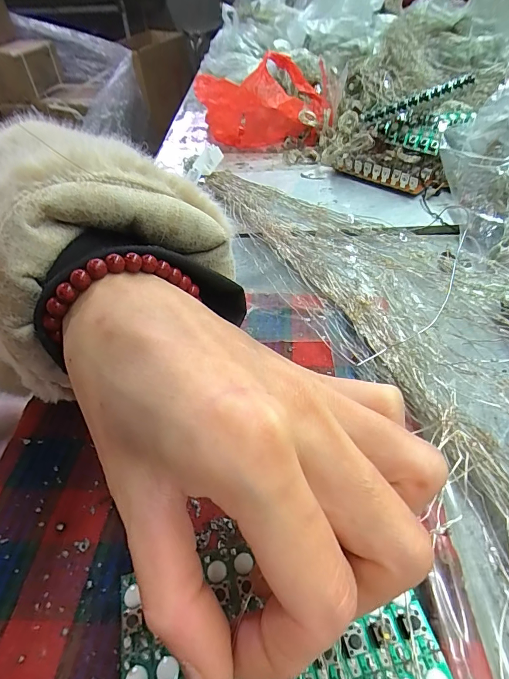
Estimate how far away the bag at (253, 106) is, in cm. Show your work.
Edge pixels: (198, 100), (327, 101)
Real size: about 15.2 cm
Apparent size = sqrt((327 - 198)^2 + (101 - 100)^2) = 129 px
Focal length: about 380 px
Distance = focal length * real size / apparent size = 380 * 15.2 / 129 = 44.8 cm
